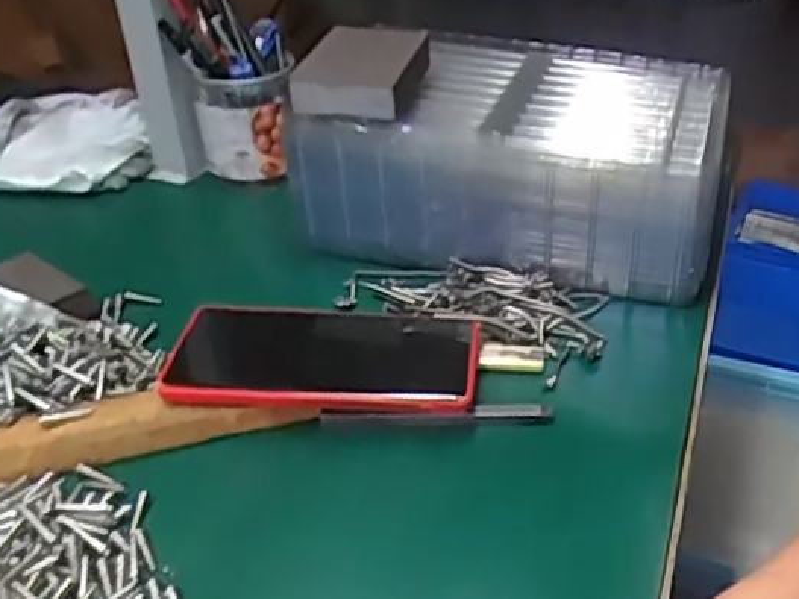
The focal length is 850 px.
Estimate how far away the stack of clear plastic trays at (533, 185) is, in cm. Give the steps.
Endpoints: (284, 126), (718, 188)
True size ≈ 32.5 cm
Apparent size = √((718 - 284)² + (188 - 126)²) = 438 px
Depth = focal length · true size / apparent size = 850 · 32.5 / 438 = 63.1 cm
